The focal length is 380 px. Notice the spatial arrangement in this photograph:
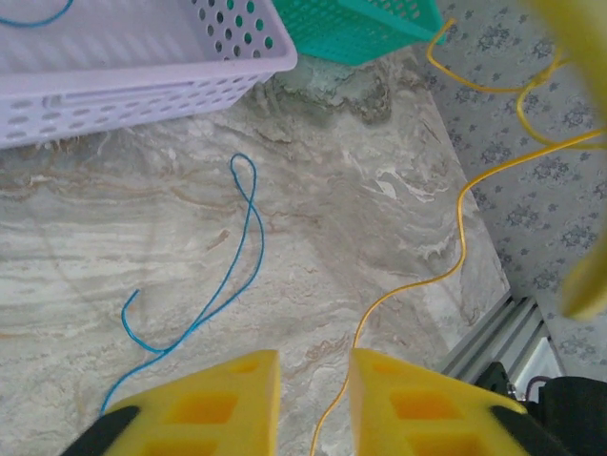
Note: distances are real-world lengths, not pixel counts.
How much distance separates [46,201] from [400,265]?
1.081 ft

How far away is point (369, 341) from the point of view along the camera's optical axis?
34.8 cm

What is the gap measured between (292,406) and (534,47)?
0.617 metres

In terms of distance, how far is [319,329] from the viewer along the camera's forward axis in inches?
12.34

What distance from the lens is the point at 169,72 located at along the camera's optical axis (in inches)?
7.57

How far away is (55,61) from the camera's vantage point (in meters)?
0.239

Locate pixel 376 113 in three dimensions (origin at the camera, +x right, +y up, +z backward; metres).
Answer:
(0.095, 0.148, -0.479)

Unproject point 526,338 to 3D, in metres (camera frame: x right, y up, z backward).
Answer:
(0.345, -0.170, -0.568)

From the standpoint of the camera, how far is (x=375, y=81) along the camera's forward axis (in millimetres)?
501

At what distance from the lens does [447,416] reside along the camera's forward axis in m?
0.068

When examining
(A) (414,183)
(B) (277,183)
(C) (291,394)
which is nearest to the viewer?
(C) (291,394)

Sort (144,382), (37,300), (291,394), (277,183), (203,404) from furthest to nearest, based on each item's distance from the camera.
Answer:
(277,183) > (291,394) > (144,382) > (37,300) > (203,404)

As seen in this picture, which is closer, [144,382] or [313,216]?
[144,382]

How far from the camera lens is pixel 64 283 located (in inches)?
8.18

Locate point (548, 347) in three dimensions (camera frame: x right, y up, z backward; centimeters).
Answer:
(40.1, -19.6, -60.0)

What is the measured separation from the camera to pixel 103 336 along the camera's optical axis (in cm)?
21.2

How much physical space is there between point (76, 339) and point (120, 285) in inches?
1.44

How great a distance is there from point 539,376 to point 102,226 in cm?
57.8

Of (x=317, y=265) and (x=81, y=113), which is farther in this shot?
(x=317, y=265)

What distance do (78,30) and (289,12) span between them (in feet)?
0.526

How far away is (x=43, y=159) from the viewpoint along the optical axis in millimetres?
219

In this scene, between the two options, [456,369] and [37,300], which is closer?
[37,300]

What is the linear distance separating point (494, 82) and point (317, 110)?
0.384 metres
